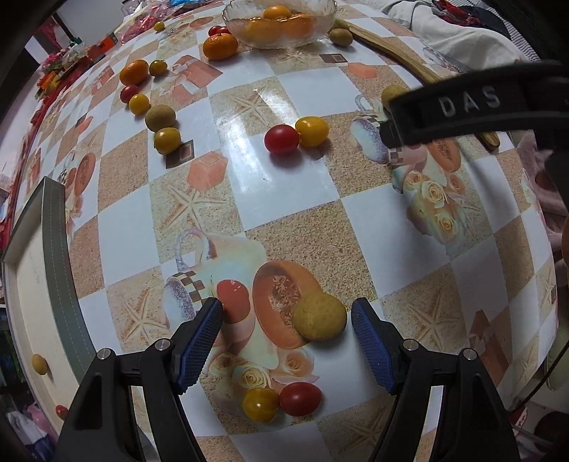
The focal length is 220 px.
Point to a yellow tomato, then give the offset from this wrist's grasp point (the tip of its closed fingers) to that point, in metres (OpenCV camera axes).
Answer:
(260,404), offset (-0.014, 0.055, -0.034)

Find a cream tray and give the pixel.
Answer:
[25,302]

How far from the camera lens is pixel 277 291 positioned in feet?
0.408

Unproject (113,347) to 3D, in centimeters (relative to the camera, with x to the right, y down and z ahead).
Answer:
(-13.8, 8.4, 11.9)

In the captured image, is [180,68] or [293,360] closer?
[293,360]

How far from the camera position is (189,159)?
0.142m

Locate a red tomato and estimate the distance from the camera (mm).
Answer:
(301, 399), 97 mm

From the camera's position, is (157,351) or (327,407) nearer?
(157,351)

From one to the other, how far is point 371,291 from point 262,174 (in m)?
0.100

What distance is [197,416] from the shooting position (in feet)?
0.361

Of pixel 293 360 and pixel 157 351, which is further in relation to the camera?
pixel 293 360

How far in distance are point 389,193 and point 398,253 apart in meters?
0.040

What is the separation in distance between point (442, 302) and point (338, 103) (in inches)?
6.62

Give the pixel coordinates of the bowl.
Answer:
[277,39]

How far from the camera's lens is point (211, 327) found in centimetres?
9.7

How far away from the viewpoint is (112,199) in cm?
14.1

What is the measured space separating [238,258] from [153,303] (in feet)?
0.229

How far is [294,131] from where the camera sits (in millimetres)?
125

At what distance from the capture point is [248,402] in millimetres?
99

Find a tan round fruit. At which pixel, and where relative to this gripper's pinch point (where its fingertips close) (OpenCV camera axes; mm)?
[319, 316], offset (16, 1, -31)

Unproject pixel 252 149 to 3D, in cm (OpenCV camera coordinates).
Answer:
(-2.3, -6.4, 14.1)

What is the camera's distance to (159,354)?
65mm
